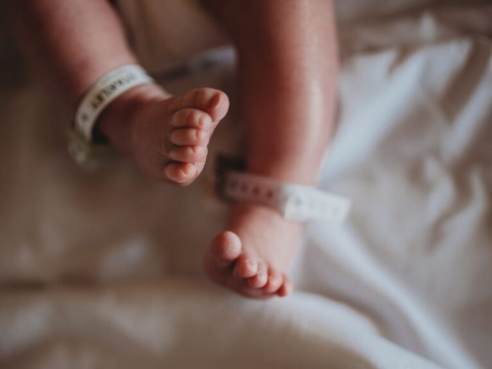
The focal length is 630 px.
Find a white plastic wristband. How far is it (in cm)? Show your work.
Location: (287, 197)
Edges: (225, 183), (347, 213)
Span in pixels = sqrt((347 - 225)**2 + (213 - 183)**2) = 126 px
Actual span ~ 4.5 cm
Distance from the camera = focal length * actual span / span in pixels = 630 * 4.5 / 126 = 22.5 cm
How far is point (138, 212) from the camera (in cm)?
25.8
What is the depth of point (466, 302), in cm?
22.9
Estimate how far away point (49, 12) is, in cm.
21.5
